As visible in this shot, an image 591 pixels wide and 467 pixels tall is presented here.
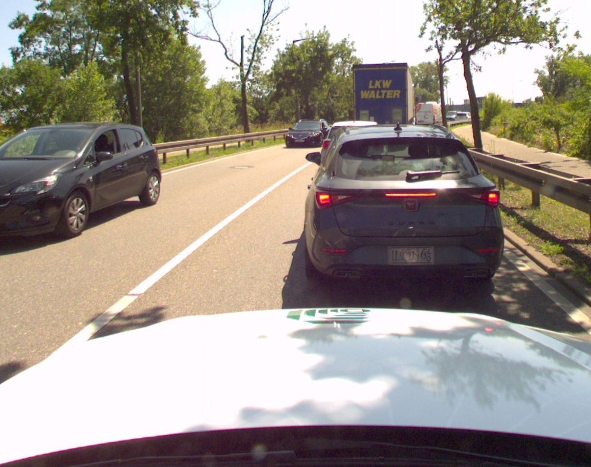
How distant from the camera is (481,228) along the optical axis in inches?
161

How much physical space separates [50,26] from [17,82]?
1091 centimetres

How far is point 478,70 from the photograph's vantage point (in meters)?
24.8

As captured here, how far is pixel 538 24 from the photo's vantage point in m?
14.0

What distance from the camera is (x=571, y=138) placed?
15402 millimetres

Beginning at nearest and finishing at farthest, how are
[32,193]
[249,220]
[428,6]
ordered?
[32,193], [249,220], [428,6]

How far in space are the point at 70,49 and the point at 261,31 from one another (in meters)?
19.0

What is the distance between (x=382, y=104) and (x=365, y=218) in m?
20.4

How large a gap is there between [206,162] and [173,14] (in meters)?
5.38

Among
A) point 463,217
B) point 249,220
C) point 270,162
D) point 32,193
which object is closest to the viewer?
point 463,217

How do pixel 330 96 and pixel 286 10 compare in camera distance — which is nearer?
pixel 286 10

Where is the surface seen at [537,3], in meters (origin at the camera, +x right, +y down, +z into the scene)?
(7.60, -6.97, 14.63)

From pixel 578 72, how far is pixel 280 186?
13.3 m

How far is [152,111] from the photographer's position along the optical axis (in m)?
28.2

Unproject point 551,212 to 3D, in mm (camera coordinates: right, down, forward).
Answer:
(3575, -282, 7108)

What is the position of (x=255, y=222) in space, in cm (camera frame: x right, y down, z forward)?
(-56, -19, 777)

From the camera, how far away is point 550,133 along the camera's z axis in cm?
1979

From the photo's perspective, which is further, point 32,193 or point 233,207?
point 233,207

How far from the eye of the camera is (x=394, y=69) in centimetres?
2269

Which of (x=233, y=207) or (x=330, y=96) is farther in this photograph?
(x=330, y=96)

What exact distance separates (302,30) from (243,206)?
32.9 metres

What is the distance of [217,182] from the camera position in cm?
1253

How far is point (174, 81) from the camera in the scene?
28.4 m
